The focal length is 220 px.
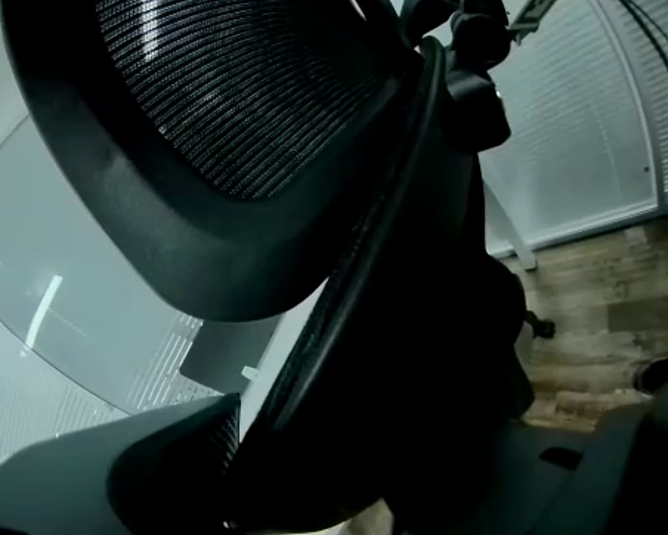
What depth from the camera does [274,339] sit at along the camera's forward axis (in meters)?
0.776

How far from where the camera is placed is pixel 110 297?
529 mm

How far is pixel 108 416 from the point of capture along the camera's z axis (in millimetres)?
430

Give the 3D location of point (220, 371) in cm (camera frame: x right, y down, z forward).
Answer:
(-38.1, 35.8, 65.0)

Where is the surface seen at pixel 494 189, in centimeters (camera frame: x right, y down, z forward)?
(59.5, -29.0, 74.1)

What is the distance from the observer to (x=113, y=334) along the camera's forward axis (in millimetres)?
510

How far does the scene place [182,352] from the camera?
2.044 feet

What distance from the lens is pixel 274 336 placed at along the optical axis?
779 millimetres

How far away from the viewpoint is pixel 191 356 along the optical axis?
0.619 m

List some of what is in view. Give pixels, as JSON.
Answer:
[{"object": "mesh backrest", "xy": [226, 99]}]

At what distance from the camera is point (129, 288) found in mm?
571
